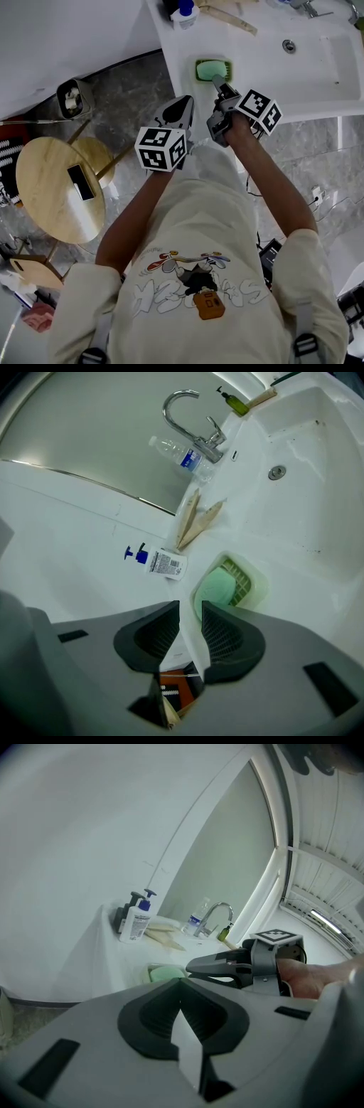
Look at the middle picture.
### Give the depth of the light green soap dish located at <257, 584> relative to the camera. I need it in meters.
Roughly 0.101 meters.

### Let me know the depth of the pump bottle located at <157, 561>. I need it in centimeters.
Roughly 26.9 centimeters.

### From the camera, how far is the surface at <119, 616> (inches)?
Roughly 2.7 inches.

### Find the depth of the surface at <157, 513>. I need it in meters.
Roughly 0.369 meters.

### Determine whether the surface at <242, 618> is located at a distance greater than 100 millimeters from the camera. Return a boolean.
False

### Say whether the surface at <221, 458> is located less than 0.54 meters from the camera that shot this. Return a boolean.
True

